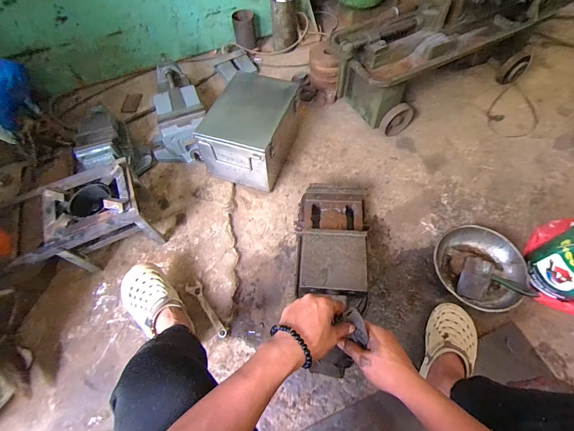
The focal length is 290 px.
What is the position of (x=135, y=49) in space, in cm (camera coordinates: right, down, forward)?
(-68.6, -75.4, 131.4)

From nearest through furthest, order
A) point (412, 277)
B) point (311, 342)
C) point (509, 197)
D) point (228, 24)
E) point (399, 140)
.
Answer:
point (311, 342) < point (412, 277) < point (509, 197) < point (399, 140) < point (228, 24)

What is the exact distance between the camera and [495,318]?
0.822m

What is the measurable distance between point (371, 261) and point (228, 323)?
0.484m

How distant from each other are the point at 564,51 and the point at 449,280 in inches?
56.53

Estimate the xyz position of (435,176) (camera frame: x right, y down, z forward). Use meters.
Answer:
(0.554, -0.146, 1.084)

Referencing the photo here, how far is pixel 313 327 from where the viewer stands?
38.8 centimetres

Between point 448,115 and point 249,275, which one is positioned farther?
point 448,115

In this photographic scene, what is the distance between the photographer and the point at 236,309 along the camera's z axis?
2.941 feet

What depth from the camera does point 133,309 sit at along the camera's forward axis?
812mm

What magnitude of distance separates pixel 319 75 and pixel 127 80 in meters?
0.959

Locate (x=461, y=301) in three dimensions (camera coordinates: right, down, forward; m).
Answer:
(0.499, 0.246, 0.828)

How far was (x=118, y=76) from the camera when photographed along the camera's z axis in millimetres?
1354

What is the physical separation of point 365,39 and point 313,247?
2.311ft

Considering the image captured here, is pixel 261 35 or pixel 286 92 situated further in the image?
pixel 261 35

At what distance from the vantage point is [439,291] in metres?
0.872

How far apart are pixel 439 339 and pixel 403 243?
0.315 metres

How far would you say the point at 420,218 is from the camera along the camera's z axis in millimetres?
991

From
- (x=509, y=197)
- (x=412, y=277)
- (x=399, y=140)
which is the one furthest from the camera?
(x=399, y=140)

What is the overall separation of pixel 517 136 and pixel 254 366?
136.1 cm

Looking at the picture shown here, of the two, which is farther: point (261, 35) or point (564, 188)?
point (261, 35)

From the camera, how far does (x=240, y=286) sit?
0.927 metres

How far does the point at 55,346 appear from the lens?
1.017 meters
